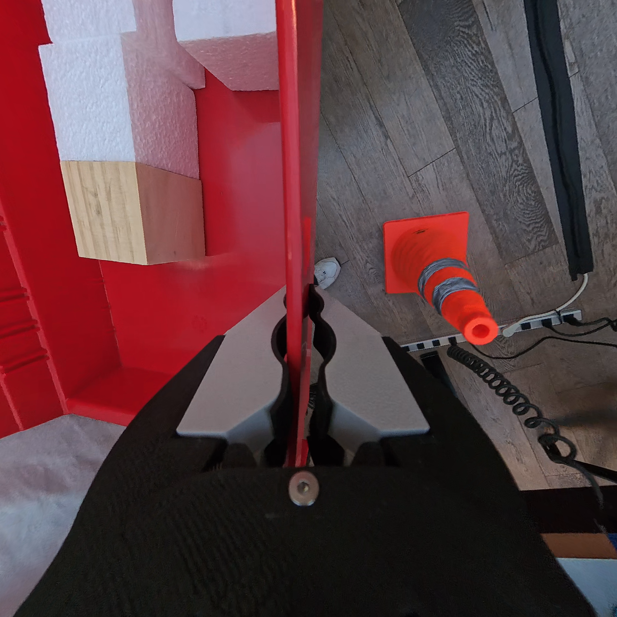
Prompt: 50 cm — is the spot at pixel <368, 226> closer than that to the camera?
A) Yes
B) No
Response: B

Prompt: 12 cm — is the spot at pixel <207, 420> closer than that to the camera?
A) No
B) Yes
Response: B

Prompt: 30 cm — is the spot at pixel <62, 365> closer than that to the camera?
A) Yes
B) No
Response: A

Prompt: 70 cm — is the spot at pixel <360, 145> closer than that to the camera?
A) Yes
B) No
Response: B

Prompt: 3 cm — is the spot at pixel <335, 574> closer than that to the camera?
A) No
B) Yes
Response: A

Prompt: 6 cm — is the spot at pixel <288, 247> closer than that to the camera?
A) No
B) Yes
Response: A

